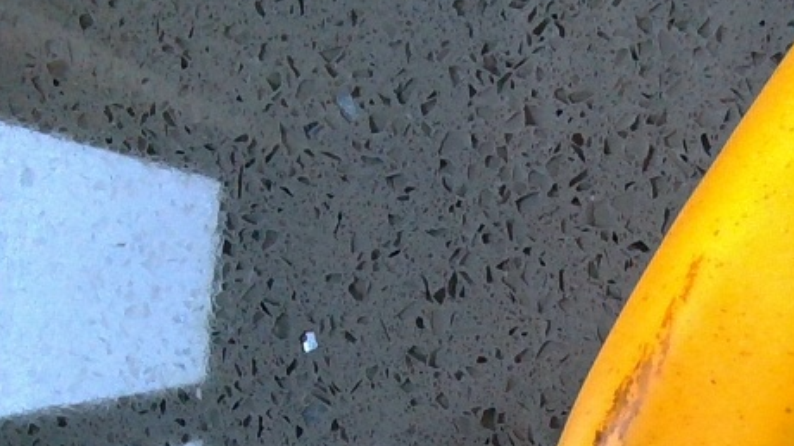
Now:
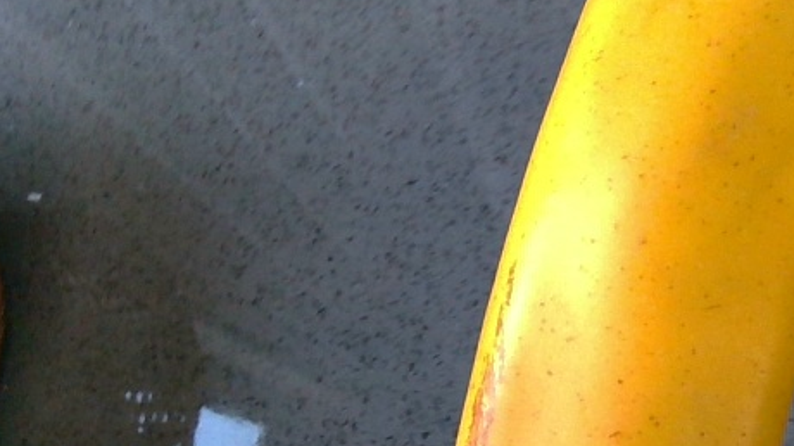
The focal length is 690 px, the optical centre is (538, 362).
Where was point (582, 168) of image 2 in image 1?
moved
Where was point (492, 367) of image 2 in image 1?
moved
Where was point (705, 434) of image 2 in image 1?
moved
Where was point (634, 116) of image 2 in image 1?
moved
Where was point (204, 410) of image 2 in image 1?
out of view
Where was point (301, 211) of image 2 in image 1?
out of view
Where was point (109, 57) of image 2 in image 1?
out of view
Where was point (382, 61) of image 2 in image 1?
out of view
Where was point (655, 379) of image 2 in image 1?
moved
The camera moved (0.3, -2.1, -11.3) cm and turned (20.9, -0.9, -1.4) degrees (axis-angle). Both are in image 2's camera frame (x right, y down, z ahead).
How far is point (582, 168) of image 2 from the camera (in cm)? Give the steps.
Same point in image 1: it moved, so can't triangulate
Estimated depth ≈ 7.4 cm
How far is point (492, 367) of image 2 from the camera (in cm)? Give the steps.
Same point in image 1: it moved, so can't triangulate
Estimated depth ≈ 7.6 cm
